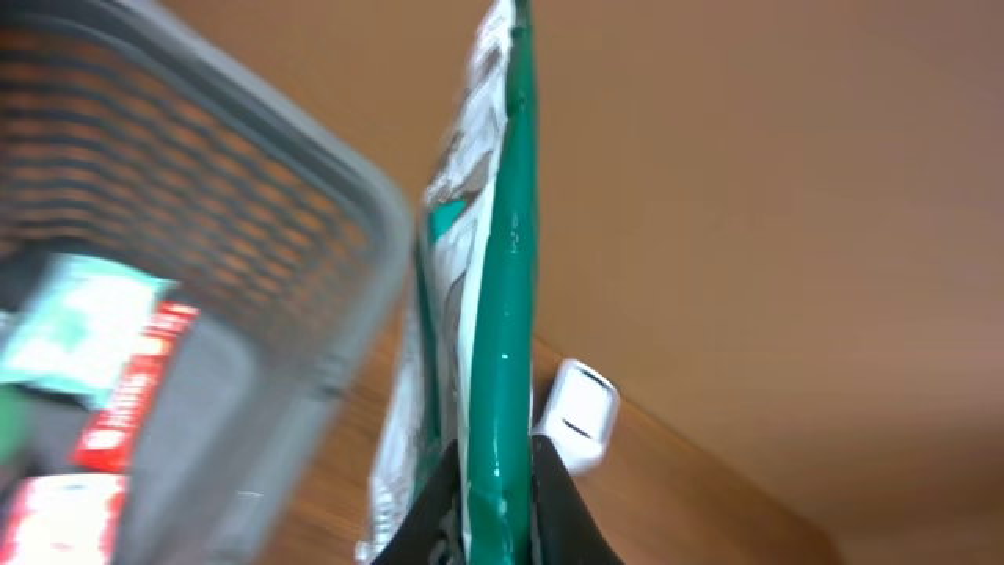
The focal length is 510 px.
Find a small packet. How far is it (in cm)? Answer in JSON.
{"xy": [105, 446], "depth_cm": 38.6}
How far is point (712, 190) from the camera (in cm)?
57.7
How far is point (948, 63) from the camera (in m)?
0.43
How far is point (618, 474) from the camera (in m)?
0.76
